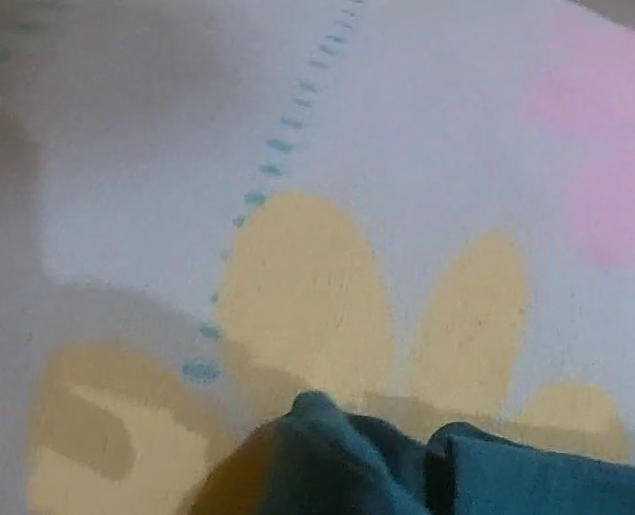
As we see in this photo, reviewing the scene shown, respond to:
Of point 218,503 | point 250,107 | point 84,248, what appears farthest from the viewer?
point 250,107

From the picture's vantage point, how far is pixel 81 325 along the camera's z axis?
0.230 m

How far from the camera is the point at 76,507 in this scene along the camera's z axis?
0.623ft

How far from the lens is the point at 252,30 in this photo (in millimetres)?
363

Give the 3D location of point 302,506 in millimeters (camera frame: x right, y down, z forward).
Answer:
(-4, 71, 185)

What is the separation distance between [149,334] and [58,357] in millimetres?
34

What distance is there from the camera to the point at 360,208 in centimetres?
30.1

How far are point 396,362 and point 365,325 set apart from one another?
0.019 metres

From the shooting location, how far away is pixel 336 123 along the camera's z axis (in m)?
0.333

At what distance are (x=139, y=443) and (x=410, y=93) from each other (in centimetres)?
24.0

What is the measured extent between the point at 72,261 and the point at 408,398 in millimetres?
136

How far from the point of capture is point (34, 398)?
0.208 m

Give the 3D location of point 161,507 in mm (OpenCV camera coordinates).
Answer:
(-49, 77, 199)

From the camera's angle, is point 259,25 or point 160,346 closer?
point 160,346

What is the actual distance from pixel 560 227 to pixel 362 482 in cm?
20.0

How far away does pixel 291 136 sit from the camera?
1.042 feet

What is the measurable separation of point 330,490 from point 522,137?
254mm

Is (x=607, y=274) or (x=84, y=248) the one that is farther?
(x=607, y=274)

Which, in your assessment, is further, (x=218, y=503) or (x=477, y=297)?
(x=477, y=297)

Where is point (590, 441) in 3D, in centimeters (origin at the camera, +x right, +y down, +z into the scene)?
(11.4, 7.3, 26.0)

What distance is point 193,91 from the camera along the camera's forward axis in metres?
0.320

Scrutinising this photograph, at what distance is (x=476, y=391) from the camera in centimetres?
25.9

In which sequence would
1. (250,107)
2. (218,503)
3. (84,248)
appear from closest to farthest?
(218,503) → (84,248) → (250,107)
